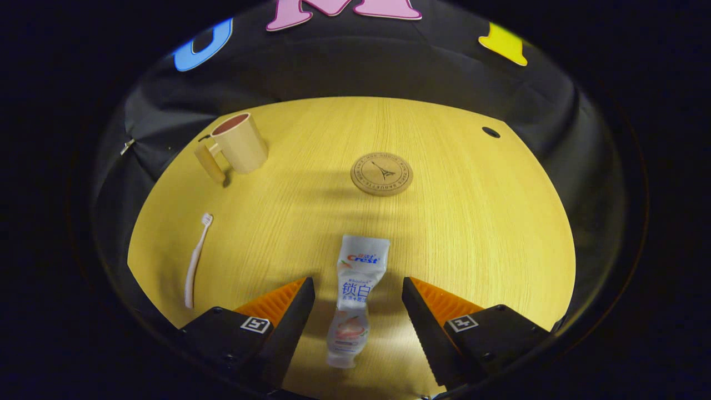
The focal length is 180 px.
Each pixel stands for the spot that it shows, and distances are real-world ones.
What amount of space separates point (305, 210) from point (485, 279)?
9.67 inches

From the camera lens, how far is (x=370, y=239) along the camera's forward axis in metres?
0.15

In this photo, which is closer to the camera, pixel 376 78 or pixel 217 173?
pixel 217 173

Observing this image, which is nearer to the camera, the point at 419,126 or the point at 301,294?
the point at 301,294

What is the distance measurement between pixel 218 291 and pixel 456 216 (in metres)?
0.33

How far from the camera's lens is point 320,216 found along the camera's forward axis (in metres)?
0.22

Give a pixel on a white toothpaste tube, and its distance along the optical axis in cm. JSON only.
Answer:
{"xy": [354, 297], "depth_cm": 12.9}

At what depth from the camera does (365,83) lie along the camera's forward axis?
394mm

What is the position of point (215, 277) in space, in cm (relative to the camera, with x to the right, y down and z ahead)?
(-18.7, 10.8, 16.3)

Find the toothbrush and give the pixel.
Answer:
[195, 255]

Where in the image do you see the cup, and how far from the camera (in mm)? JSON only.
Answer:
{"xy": [238, 144], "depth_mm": 217}

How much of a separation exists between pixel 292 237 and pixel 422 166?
8.68 inches

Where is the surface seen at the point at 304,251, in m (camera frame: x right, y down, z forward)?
(-0.058, 0.059, 0.189)

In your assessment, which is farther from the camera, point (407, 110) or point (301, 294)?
point (407, 110)

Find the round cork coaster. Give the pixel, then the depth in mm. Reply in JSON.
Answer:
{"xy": [381, 174], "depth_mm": 253}

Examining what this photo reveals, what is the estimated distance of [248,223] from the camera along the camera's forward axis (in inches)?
8.34

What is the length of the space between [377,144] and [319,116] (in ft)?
0.63

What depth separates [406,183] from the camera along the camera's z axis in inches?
9.54

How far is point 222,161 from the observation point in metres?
0.30

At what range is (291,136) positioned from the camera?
1.080 ft

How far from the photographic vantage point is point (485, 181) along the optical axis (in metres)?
0.24
